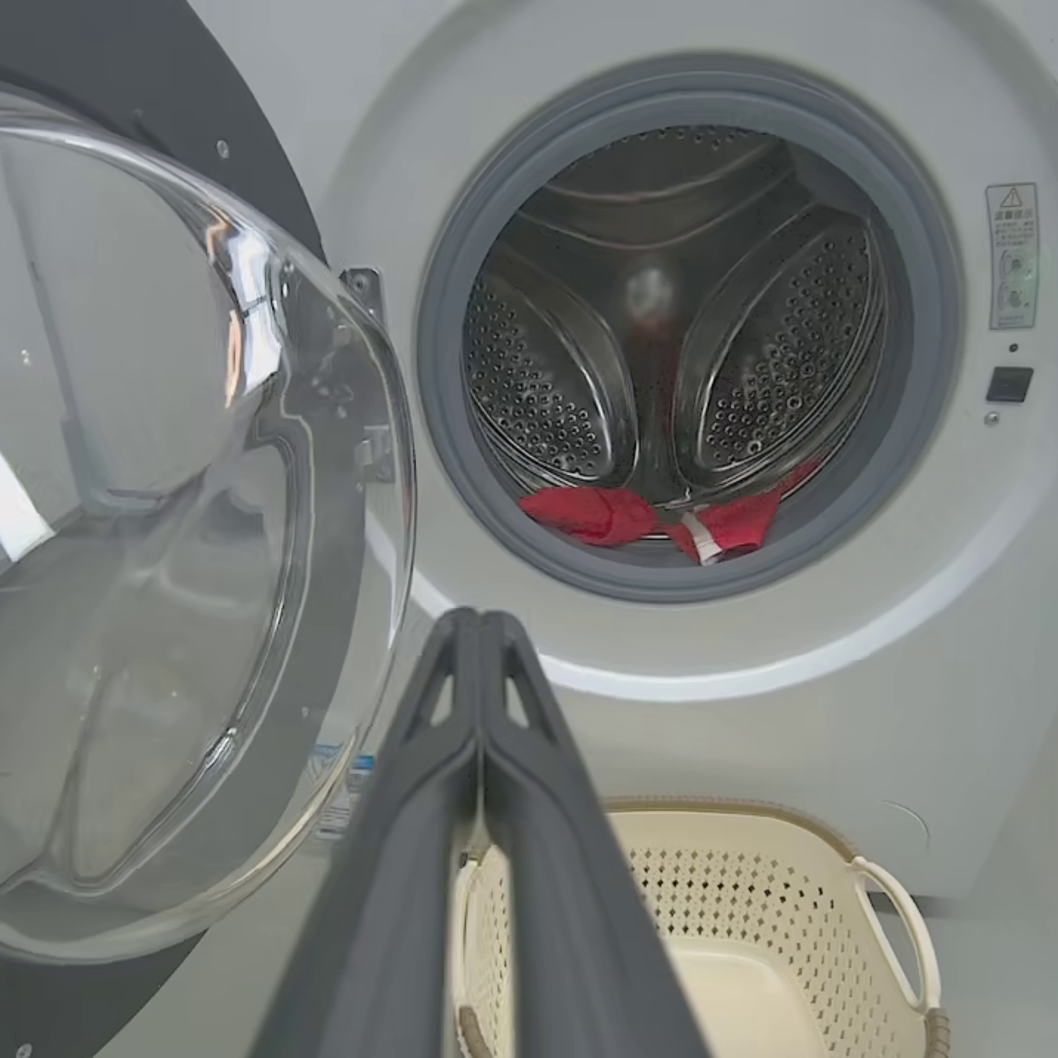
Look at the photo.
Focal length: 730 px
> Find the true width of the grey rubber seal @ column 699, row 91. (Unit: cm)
32.9
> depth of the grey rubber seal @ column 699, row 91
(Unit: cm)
38.6
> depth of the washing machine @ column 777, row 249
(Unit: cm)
71.7
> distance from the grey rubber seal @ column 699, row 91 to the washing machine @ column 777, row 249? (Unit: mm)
379
